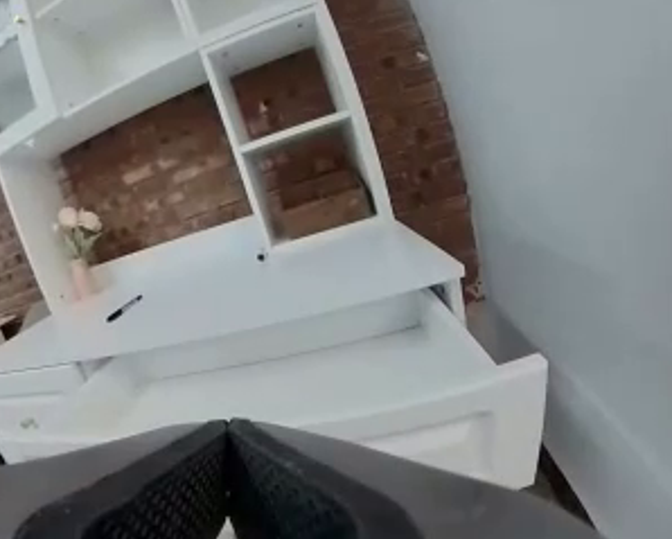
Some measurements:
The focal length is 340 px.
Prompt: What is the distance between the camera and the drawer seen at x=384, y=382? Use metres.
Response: About 0.460 metres

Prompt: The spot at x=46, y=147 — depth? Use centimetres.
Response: About 74.4 centimetres

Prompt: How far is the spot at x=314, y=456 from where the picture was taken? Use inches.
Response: About 3.3 inches

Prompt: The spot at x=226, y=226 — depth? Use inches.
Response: About 38.5 inches

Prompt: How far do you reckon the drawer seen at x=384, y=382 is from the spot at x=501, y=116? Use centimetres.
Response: About 66.8 centimetres

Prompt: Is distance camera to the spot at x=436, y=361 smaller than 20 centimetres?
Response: No

